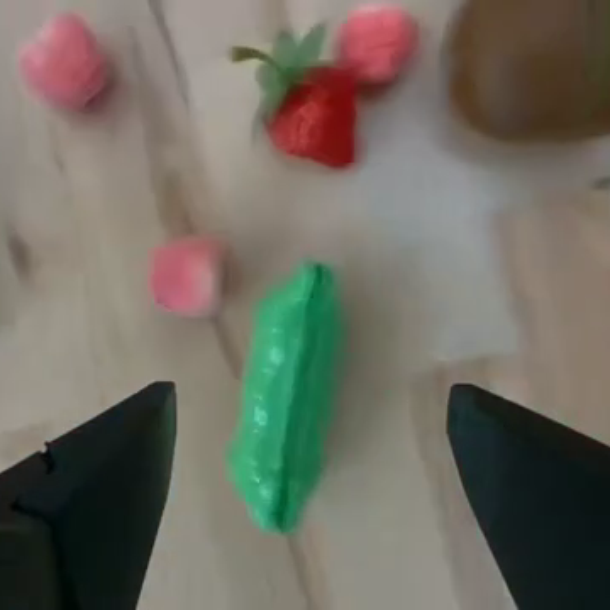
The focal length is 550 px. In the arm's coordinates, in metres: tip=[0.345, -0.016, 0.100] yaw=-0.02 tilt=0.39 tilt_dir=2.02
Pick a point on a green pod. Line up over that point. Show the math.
Green pod: at (290, 373)
Going straight down, the gripper lands at: (337, 363)
Offset right in the image ≈ -0.016 m
Offset up in the image ≈ -0.003 m
Image right, in the arm's axes = (cos(yaw), sin(yaw)) = (cos(-0.02), sin(-0.02)) = (1.000, -0.020)
Image up, in the arm's axes = (-sin(yaw), cos(yaw)) = (0.020, 1.000)
Move = offset right × image right + offset up × image up = -0.016 × (1.000, -0.020) + (-0.003) × (0.020, 1.000) = (-0.016, -0.003) m
Target = tip + move = (0.345, -0.016) + (-0.016, -0.003) = (0.329, -0.019) m
Length of the move = √((-0.016)² + (-0.003)²) = 0.016 m
Lined up already (within 0.02 m)? 0.016 < 0.02, so yes
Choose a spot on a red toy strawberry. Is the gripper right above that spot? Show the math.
Red toy strawberry: at (310, 90)
Going straight down, the gripper lands at: (337, 363)
Offset right in the image ≈ -0.009 m
Offset up in the image ≈ 0.092 m
Image right, in the arm's axes = (cos(yaw), sin(yaw)) = (cos(-0.02), sin(-0.02)) = (1.000, -0.020)
Image up, in the arm's axes = (-sin(yaw), cos(yaw)) = (0.020, 1.000)
Move = offset right × image right + offset up × image up = -0.009 × (1.000, -0.020) + 0.092 × (0.020, 1.000) = (-0.007, 0.092) m
Target = tip + move = (0.345, -0.016) + (-0.007, 0.092) = (0.338, 0.076) m
Length of the move = √((-0.007)² + 0.092²) = 0.092 m
Lined up (within 0.02 m)? 0.092 ≥ 0.02, so no
